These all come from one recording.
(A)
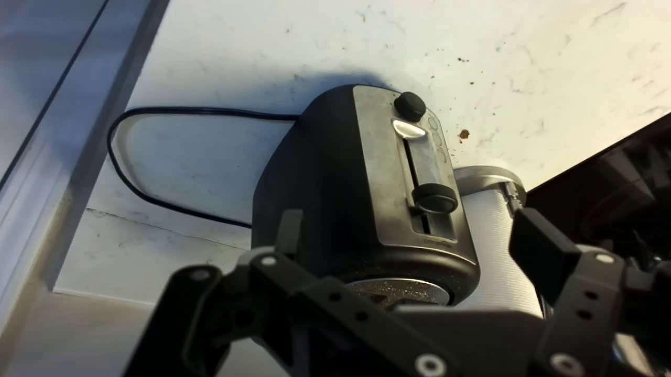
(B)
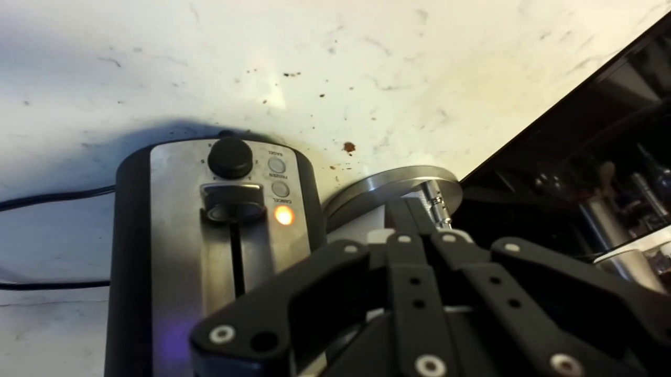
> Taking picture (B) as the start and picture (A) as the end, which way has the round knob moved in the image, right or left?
right
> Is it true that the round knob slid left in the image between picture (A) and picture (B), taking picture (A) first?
yes
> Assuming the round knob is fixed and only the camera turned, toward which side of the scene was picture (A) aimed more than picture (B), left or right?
left
